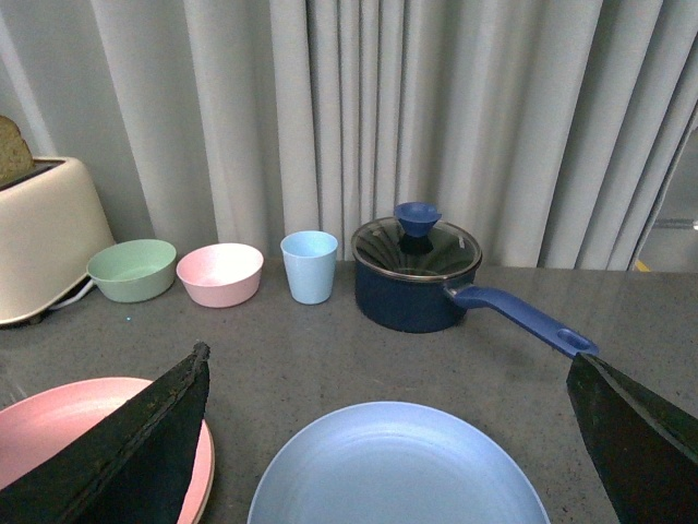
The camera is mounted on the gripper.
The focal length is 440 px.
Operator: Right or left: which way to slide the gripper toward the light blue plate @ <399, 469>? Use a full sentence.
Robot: The light blue plate @ <399, 469> is positioned to the gripper's right.
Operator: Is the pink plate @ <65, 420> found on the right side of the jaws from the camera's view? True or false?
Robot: False.
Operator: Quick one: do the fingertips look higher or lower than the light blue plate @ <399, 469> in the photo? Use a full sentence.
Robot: The fingertips are higher in the photo.
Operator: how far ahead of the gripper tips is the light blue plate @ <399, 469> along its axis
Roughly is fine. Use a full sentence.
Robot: The remaining forward travel before the fingers are even with the light blue plate @ <399, 469> is 16 cm.
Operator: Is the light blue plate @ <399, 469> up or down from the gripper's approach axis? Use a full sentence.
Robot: To aim directly at the light blue plate @ <399, 469>, the end effector must shift, in its own frame, down.
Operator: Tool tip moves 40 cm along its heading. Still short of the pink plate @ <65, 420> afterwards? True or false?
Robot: False.
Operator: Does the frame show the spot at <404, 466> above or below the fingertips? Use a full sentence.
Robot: In the frame, the spot at <404, 466> is below the fingertips.
